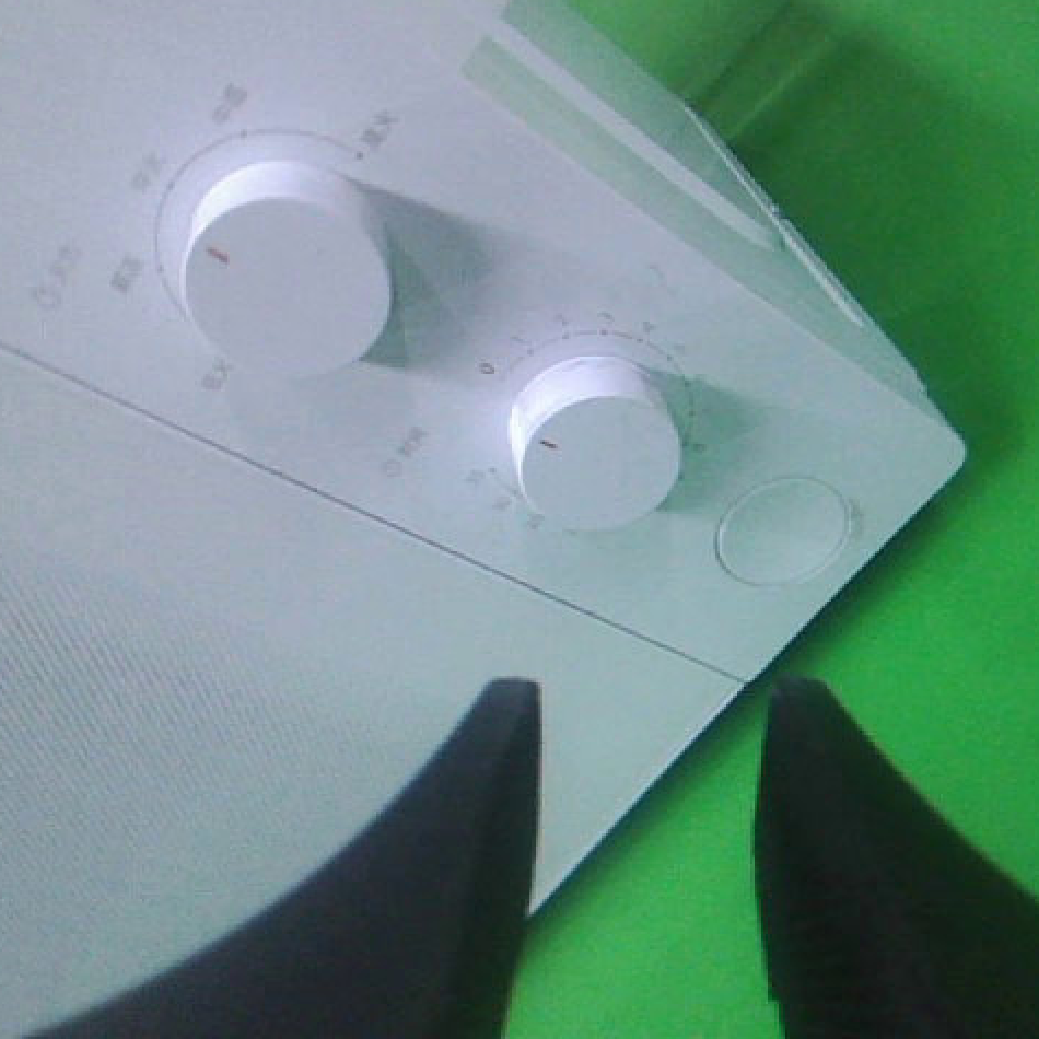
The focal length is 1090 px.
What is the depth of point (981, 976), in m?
0.07
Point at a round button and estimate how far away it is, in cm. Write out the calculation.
Pixel: (287, 283)
Edges: (286, 162), (286, 375)
Size in the image = 375 - 162 = 213 px
Real size ≈ 3.9 cm
Depth = focal length · real size / size in the image = 1090 · 3.9 / 213 = 20.0 cm
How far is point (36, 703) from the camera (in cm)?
25.8
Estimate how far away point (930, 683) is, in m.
0.28
